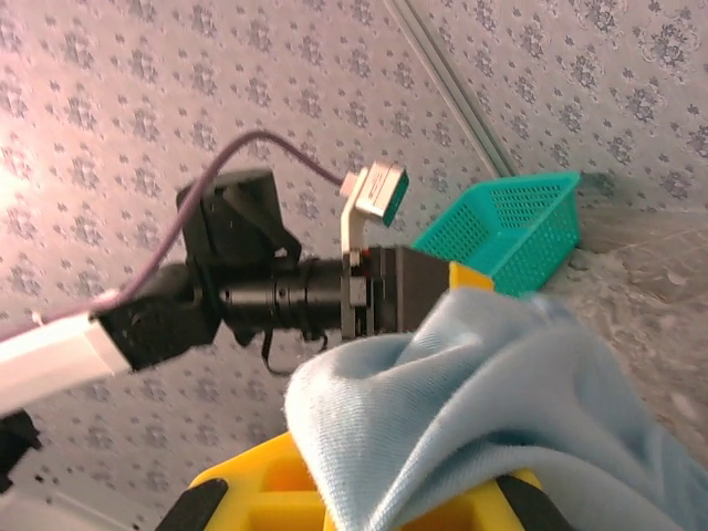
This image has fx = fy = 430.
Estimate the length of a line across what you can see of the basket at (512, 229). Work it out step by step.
Physical size ≈ 26.8 cm
Opposite edges: (422, 234), (579, 234)
Size in pixels = 579 - 422 = 157 px
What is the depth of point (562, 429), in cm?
8.4
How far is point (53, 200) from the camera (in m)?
0.638
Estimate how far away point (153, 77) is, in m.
0.653
